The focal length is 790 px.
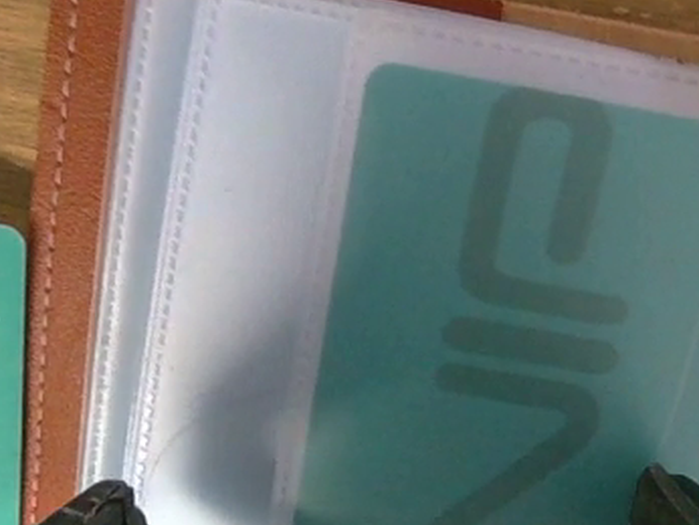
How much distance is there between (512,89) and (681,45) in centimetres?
2.3

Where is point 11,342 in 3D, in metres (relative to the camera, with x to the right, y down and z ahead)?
(-0.047, 0.011, 0.111)

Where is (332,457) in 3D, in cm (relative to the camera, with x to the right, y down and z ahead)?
(-0.2, 2.5, 10.1)

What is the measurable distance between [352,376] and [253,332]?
0.045 feet

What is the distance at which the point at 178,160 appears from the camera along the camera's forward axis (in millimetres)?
99

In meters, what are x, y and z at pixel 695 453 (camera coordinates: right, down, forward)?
(0.043, 0.024, 0.096)

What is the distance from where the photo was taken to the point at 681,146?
0.283 ft

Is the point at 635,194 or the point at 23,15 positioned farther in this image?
the point at 23,15

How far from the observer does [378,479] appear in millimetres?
100

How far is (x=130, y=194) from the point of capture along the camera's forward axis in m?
0.102

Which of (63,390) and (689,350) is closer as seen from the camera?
(689,350)

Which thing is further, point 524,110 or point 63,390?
point 63,390

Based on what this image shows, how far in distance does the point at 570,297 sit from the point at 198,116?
0.050 meters

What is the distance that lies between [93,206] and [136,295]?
0.56 inches

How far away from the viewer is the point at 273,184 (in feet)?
0.315

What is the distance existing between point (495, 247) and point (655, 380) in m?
0.025

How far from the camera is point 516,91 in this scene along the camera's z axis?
0.087m

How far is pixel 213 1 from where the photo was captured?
3.68 inches

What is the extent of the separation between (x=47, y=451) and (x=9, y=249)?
3.2 cm

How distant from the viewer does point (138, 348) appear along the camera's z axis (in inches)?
4.17

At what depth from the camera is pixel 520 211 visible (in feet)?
0.296
